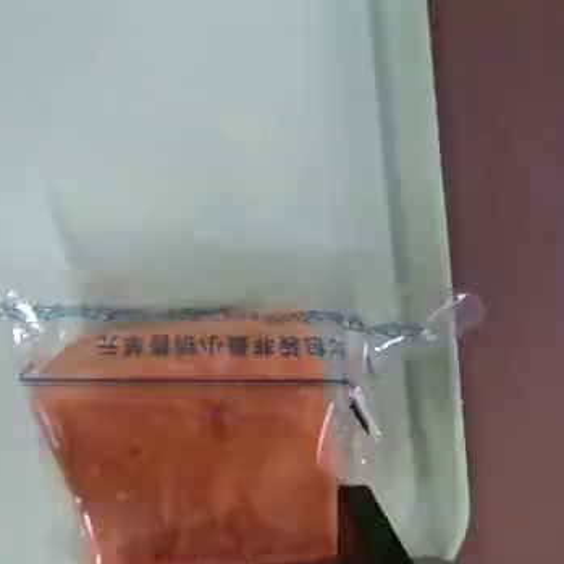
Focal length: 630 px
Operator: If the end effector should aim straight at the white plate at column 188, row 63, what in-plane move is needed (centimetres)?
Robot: Jog 0.6 cm right and 11.2 cm up.
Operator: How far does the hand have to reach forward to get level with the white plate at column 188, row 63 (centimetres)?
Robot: 4.2 cm from the fingertips.
